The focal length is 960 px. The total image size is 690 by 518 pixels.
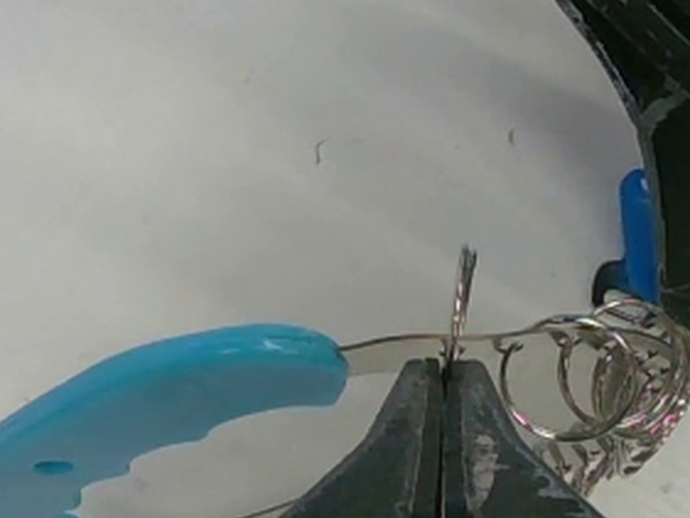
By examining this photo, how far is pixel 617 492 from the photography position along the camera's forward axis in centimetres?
27.2

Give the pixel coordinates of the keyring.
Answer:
(138, 418)

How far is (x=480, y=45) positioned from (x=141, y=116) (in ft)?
0.41

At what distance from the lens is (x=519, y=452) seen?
0.10 metres

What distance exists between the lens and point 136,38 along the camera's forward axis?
0.36 meters

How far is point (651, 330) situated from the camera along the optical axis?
0.894 ft

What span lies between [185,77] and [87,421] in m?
0.23

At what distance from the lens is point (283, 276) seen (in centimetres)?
31.3

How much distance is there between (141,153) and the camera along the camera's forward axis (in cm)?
33.9

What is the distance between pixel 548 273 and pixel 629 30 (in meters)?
0.11

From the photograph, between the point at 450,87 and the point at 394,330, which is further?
the point at 450,87

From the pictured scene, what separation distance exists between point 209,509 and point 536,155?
0.16 m

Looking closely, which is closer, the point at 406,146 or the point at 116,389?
the point at 116,389

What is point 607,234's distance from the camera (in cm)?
30.9

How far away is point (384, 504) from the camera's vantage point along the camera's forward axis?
3.53 inches

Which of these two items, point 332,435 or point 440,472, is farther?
point 332,435

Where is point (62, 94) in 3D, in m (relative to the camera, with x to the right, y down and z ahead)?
(-0.099, -0.059, 0.354)

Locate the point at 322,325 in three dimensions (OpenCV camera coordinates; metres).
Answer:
(-0.006, 0.021, 0.304)
